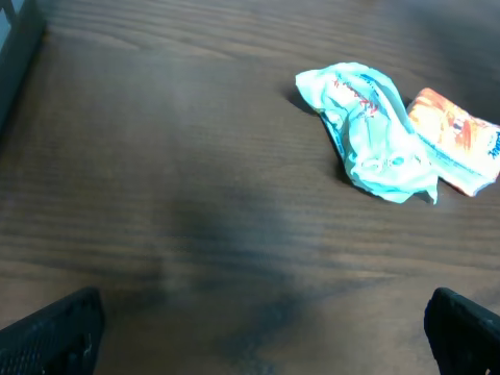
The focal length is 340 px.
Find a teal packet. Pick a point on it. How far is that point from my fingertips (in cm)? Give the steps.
Where the fingertips would meet: pixel (257, 307), depth ≈ 9.5 cm
Teal packet: pixel (349, 93), depth ≈ 22.5 cm
Forward = object depth − fingertip depth = 22.5 − 9.5 = 13.0 cm
Right of the fingertips ≈ 6.0 cm
Down from the fingertips ≈ -9.7 cm
Distance = √(forward² + right² + down²) = √(13.0² + 6.0² + (-9.7)²) = 17.3 cm
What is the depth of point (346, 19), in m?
0.330
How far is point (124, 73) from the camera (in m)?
0.242
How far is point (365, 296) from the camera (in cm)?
19.5
